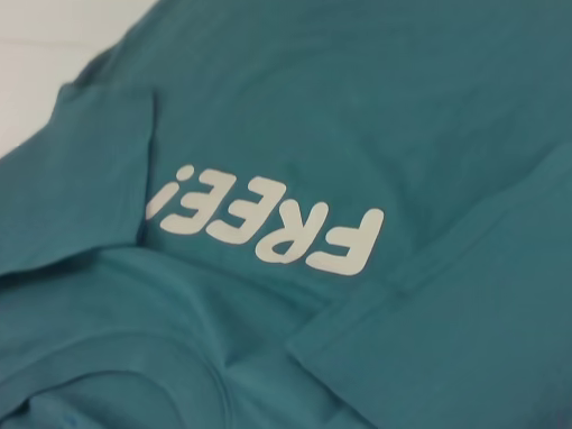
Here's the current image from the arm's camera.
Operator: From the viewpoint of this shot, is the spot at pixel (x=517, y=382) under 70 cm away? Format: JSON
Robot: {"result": true}
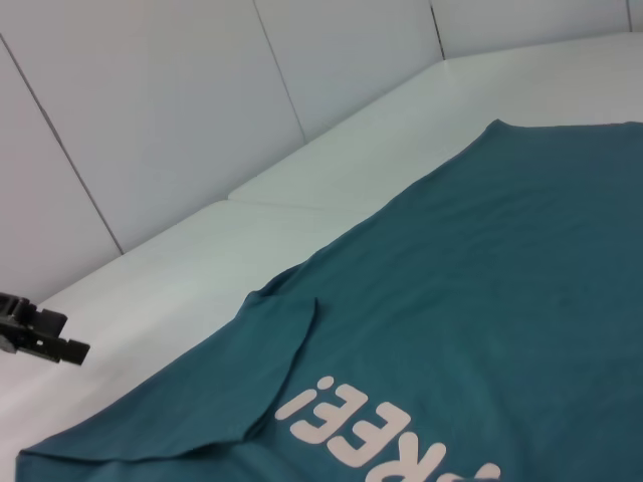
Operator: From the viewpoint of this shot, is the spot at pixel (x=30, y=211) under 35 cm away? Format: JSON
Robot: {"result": false}
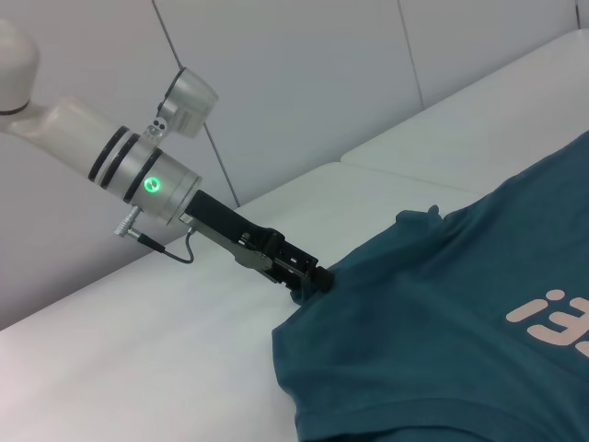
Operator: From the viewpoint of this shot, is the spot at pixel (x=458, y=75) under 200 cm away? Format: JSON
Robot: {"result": true}
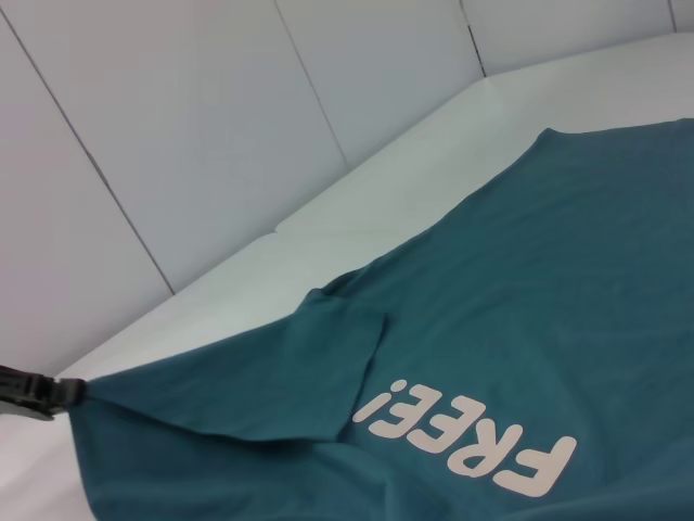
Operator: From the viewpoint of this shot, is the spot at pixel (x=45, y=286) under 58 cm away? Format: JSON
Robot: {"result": false}
